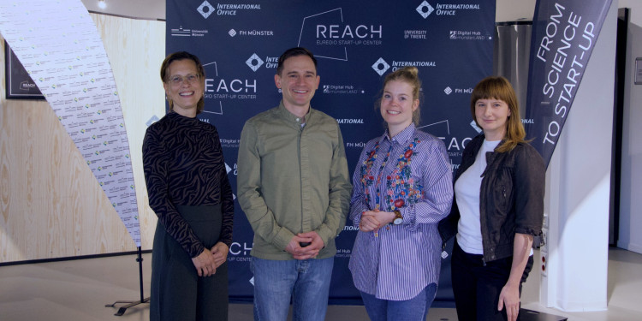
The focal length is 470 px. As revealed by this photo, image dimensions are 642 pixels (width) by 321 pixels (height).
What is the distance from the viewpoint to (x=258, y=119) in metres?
2.12

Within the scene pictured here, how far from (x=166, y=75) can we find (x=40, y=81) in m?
1.79

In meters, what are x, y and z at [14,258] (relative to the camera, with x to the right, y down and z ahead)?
(-3.30, 1.06, 5.06)

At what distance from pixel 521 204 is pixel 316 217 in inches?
33.1

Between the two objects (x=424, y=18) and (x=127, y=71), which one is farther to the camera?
(x=127, y=71)

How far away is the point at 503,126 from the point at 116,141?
2803 millimetres

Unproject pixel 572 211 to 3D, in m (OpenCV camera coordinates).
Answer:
(2.02, 0.41, 3.78)

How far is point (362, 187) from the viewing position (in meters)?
2.16

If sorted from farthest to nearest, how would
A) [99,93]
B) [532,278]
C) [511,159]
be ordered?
[532,278], [99,93], [511,159]

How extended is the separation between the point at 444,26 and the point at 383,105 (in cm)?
198

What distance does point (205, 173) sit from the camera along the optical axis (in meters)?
2.00

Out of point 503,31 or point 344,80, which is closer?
point 344,80

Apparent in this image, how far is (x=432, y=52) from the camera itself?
3.71 meters

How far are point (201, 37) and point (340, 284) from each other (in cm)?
228

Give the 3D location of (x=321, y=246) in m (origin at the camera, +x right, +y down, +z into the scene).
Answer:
(0.00, 0.37, 2.02)

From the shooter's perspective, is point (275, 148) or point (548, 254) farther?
point (548, 254)

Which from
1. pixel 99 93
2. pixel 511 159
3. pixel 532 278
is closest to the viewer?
pixel 511 159

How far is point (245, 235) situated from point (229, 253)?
21 centimetres

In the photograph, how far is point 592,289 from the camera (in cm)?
385

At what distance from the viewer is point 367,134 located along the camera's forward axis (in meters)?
3.77

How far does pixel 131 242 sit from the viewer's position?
5.62 metres

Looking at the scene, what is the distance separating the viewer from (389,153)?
6.68 ft

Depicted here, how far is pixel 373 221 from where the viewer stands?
6.28 ft
